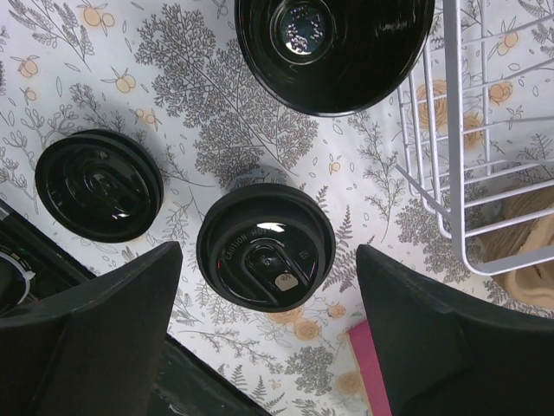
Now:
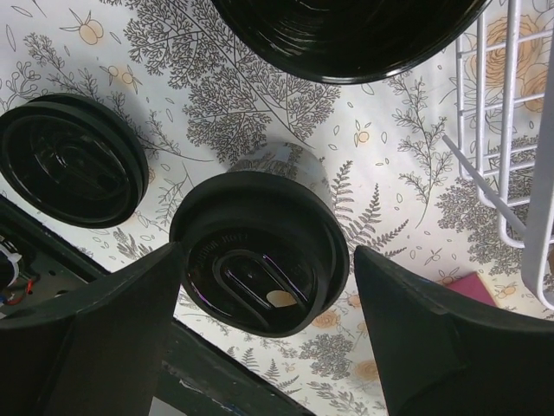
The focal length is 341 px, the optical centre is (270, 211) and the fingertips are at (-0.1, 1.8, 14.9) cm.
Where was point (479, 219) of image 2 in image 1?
[430, 234]
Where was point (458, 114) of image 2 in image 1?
[405, 148]
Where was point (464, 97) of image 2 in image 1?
[408, 136]
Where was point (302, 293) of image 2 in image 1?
[306, 273]
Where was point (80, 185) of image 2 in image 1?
[101, 206]
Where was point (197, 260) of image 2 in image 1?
[228, 251]
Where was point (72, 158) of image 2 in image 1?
[99, 182]
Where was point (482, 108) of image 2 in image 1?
[419, 142]
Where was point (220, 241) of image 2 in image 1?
[249, 234]
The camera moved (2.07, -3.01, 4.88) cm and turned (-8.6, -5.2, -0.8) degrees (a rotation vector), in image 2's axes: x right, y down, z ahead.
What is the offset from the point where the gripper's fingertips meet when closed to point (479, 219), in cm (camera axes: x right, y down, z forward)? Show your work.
Same point in image 1: (430, 234)
Lens distortion: small
Without the rotation = (430, 234) rotated by (8.6, 5.2, 0.8) degrees = (470, 185)
Disparity in y = 185 − 219 = -34 px
Pixels from centre = 185 − 211 = -26 px
Depth = (focal length × move down − pixels from centre × move ahead) ÷ disparity = (341 × (-3.01) − (-26) × 4.88) ÷ (-34) = (-1026.41 − (-126.88)) ÷ (-34) = -899.53 ÷ (-34) = 26.5 cm
Right of the camera ≈ 16.4 cm
Down from the camera ≈ 0.7 cm
Offset = (right, down, depth) − fingertips = (16.4, 0.7, 26.5) − (-0.1, 1.8, 14.9) = (16.5, -1.1, 11.6) cm
Would closing now pinch that exact spot? no
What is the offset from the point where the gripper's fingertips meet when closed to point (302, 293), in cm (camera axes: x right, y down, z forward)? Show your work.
Same point in image 1: (306, 273)
Lens distortion: small
Without the rotation = (306, 273) rotated by (8.6, 5.2, 0.8) degrees = (336, 222)
Disparity in y = 222 − 293 = -71 px
Pixels from centre = 222 − 211 = 11 px
Depth = (focal length × move down − pixels from centre × move ahead) ÷ disparity = (341 × (-3.01) − 11 × 4.88) ÷ (-71) = (-1026.41 − 53.68) ÷ (-71) = -1080.09 ÷ (-71) = 15.2 cm
Right of the camera = (x − centre x) × depth ÷ focal length = (302 − 270) × 15.2 ÷ 341 = 1.4 cm
Down from the camera = (y − centre y) × depth ÷ focal length = (293 − 211) × 15.2 ÷ 341 = 3.7 cm
Offset = (right, down, depth) − fingertips = (1.4, 3.7, 15.2) − (-0.1, 1.8, 14.9) = (1.5, 1.9, 0.3) cm
Would closing now pinch that exact spot? maybe
